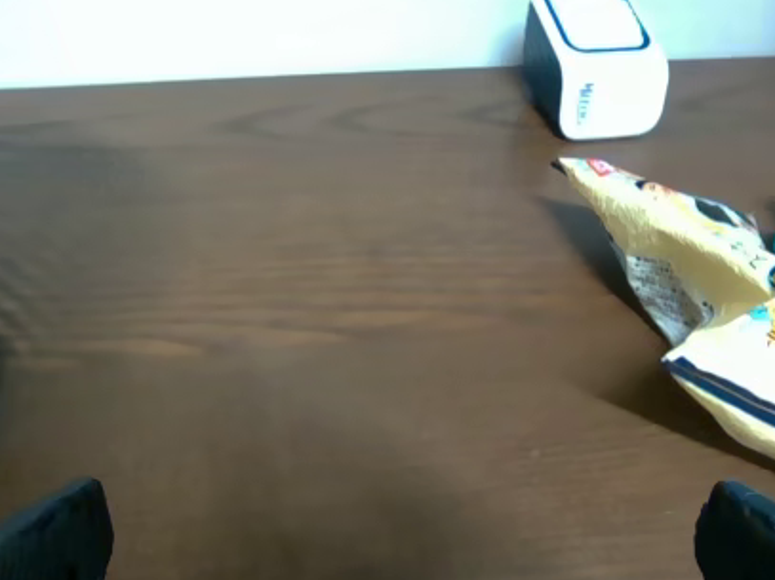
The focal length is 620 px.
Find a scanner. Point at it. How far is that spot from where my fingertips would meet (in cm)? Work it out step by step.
Where the fingertips would meet: at (393, 514), depth ≈ 9.5 cm
Scanner: at (596, 56), depth ≈ 45.5 cm
Ahead = object depth − fingertip depth = 45.5 − 9.5 = 36.0 cm
Right of the fingertips ≈ 14.6 cm
Down from the fingertips ≈ -21.2 cm
Straight-line distance = √(ahead² + right² + down²) = √(36.0² + 14.6² + (-21.2)²) = 44.3 cm
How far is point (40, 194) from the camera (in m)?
0.416
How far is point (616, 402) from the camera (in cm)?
29.4
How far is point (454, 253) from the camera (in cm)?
37.7
